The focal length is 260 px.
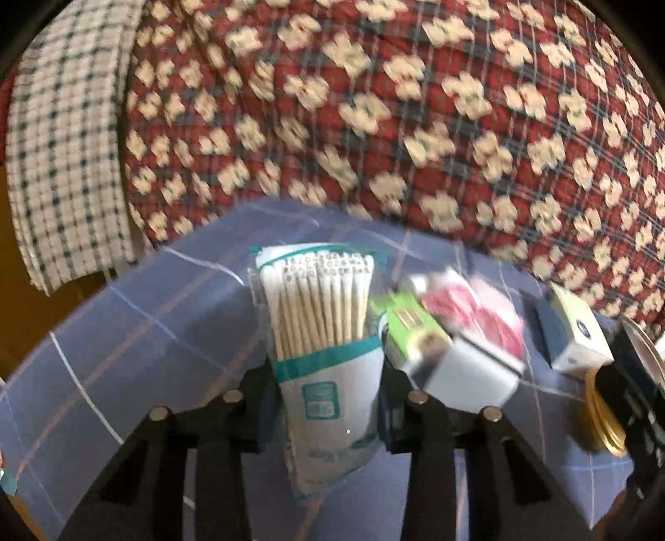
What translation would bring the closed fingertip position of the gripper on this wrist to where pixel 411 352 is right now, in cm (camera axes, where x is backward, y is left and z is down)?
(-4.4, -6.3, 1.5)

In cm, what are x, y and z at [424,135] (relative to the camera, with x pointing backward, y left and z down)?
(-31.6, -15.0, -22.7)

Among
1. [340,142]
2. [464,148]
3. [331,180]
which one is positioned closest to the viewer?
[464,148]

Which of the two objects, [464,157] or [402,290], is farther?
[464,157]

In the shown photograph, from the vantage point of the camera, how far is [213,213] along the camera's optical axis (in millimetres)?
556

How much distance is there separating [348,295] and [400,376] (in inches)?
1.52

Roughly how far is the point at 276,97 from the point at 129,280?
369 millimetres

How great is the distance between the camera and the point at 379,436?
0.270ft

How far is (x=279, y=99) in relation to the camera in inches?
13.73

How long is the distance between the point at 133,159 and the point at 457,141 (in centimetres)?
75.9

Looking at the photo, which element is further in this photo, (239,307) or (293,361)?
(239,307)

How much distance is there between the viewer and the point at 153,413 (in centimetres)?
6.2

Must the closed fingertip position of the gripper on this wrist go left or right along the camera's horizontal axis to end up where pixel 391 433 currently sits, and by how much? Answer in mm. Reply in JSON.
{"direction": "right", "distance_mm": 21}

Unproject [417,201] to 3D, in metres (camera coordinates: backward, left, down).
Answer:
(-0.388, -0.153, -0.139)

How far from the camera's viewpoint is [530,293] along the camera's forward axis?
1.058 ft

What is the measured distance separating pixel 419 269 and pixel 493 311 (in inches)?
5.68

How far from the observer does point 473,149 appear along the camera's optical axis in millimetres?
299

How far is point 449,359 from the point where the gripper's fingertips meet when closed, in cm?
8.3

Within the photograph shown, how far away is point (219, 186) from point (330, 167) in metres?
0.274

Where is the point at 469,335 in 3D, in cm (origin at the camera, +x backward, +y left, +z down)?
(-14.9, -9.7, 3.4)

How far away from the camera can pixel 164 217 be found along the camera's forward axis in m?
0.581

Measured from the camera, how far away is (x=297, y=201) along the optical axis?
47.2 centimetres

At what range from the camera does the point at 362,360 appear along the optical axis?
8.8 cm

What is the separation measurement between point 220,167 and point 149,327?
1.455 feet

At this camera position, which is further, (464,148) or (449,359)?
(464,148)

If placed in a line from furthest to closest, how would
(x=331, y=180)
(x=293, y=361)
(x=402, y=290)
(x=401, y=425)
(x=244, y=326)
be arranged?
(x=331, y=180)
(x=402, y=290)
(x=244, y=326)
(x=293, y=361)
(x=401, y=425)

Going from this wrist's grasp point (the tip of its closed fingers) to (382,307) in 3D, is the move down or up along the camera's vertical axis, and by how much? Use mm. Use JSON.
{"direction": "up", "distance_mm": 25}
